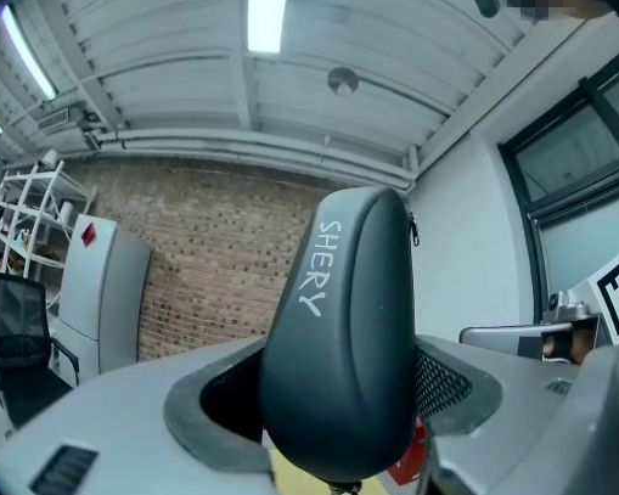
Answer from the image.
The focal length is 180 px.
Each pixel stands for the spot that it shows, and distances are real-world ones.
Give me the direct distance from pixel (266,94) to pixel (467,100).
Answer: About 1758 mm
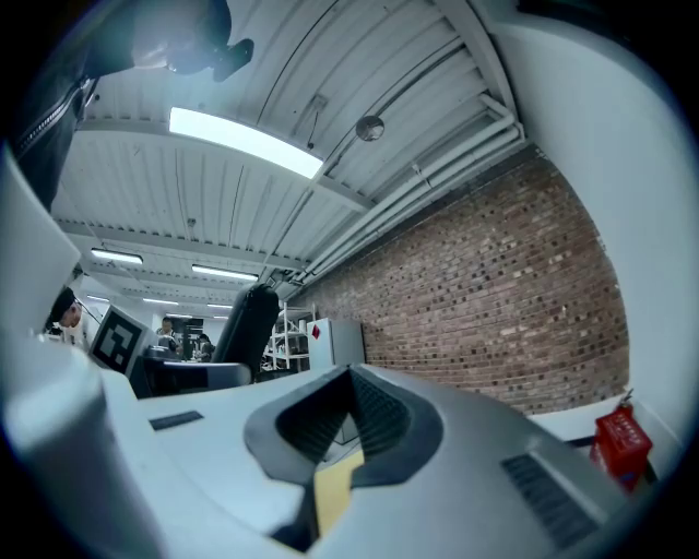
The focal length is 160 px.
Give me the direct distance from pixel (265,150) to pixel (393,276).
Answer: About 1737 mm
